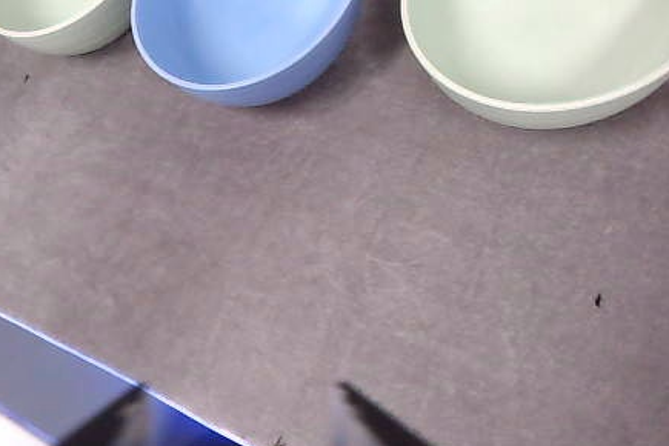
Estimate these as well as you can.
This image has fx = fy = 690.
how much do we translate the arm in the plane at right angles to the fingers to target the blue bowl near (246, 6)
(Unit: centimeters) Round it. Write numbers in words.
right by zero centimetres / up by seven centimetres
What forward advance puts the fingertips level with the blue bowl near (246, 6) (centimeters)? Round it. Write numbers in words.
thirty-five centimetres
